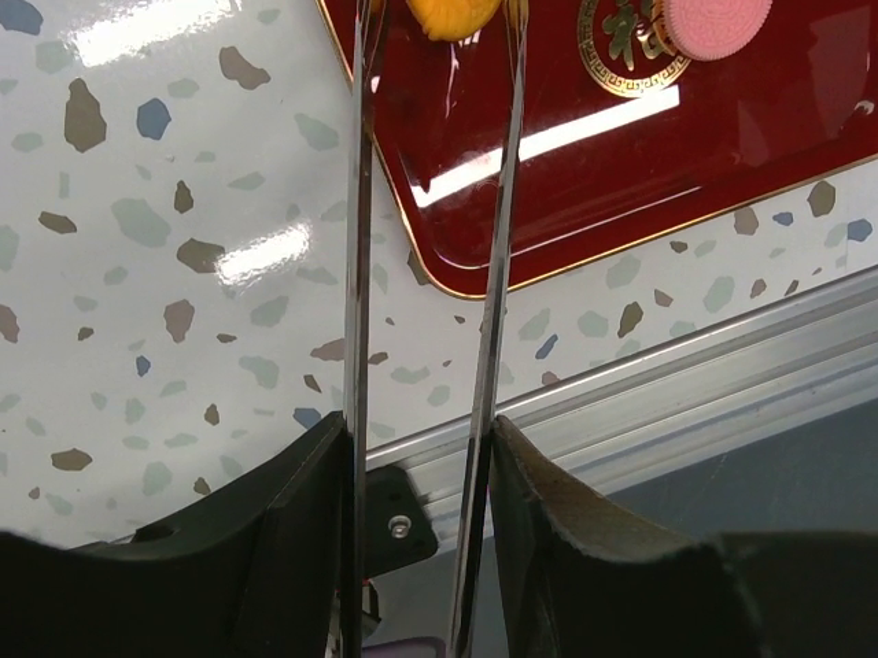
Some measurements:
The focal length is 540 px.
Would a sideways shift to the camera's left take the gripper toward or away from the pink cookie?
away from
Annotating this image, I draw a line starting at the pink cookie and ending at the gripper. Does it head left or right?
left
